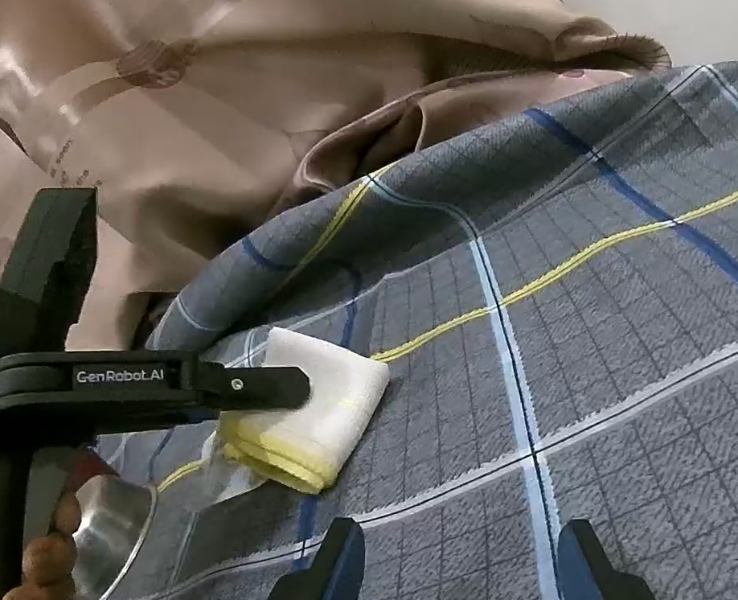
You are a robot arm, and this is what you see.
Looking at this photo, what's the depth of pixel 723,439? about 10.9 cm
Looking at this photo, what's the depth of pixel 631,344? about 16.5 cm
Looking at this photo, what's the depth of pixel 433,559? about 14.1 cm
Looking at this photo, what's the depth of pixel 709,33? about 39.8 cm
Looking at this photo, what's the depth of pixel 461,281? about 29.9 cm
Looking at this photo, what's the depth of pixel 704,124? about 24.8 cm
